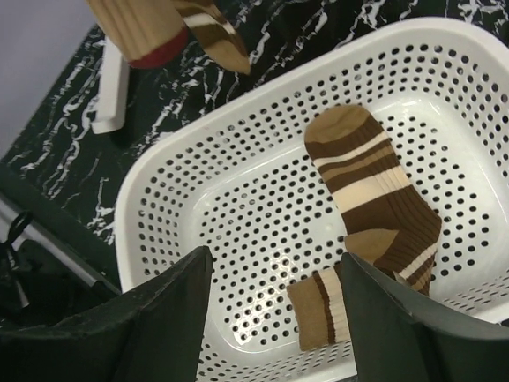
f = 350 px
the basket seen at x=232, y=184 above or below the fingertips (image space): above
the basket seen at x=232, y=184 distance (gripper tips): 0.246 m
